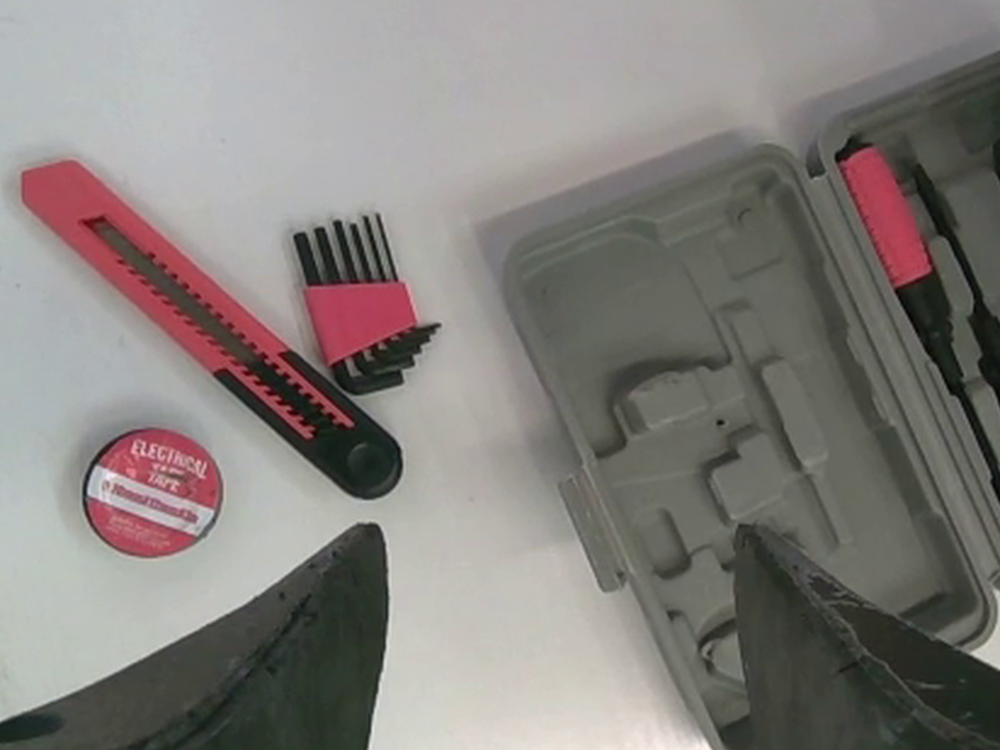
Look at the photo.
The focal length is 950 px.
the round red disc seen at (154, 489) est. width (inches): 1.7
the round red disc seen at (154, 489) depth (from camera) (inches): 12.1
